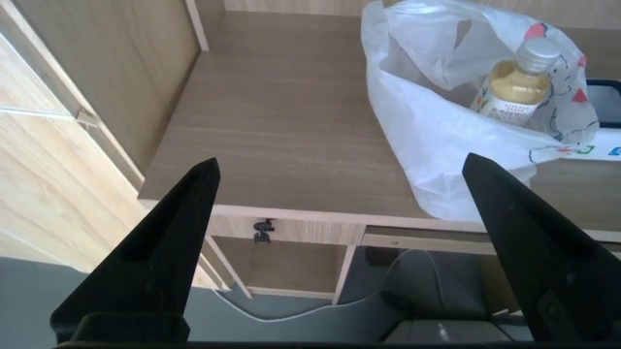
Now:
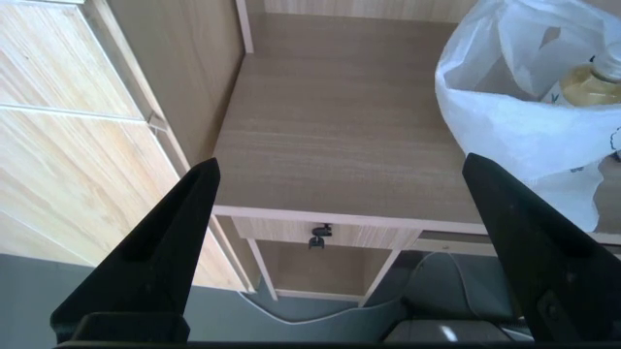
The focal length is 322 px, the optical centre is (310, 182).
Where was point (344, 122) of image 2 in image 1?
[292, 118]
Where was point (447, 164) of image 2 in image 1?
[387, 159]
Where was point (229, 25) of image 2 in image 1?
[179, 23]
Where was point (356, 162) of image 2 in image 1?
[299, 157]
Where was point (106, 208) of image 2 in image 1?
[60, 205]
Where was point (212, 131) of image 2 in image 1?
[161, 128]
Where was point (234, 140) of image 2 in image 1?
[180, 136]
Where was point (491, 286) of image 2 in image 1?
[466, 283]
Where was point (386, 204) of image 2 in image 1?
[324, 198]
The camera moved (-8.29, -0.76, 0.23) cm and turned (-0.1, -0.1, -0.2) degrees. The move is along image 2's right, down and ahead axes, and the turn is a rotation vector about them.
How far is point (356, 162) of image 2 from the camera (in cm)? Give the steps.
In image 1: (299, 157)
Lens distortion: small
With the camera's turn undone = (299, 157) rotated by (0.1, 0.1, 0.2) degrees = (300, 156)
Disparity in x = 300 - 356 = -56 px
Pixels from centre = 300 - 310 = -10 px
Depth = (focal length * move right - pixels from centre * move ahead) / disparity = (322 * (-8.29) - (-10) * 0.23) / (-56) = (-2669.38 - (-2.3)) / (-56) = -2667.08 / (-56) = 47.6 cm
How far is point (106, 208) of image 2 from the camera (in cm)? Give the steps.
In image 1: (60, 205)
Lens distortion: small
With the camera's turn undone = (60, 205) rotated by (0.1, 0.1, 0.2) degrees = (61, 204)
Disparity in x = 61 - 106 = -45 px
Pixels from centre = 61 - 310 = -249 px
Depth = (focal length * move right - pixels from centre * move ahead) / disparity = (322 * (-8.29) - (-249) * 0.23) / (-45) = (-2669.38 - (-57.27)) / (-45) = -2612.11 / (-45) = 58.0 cm
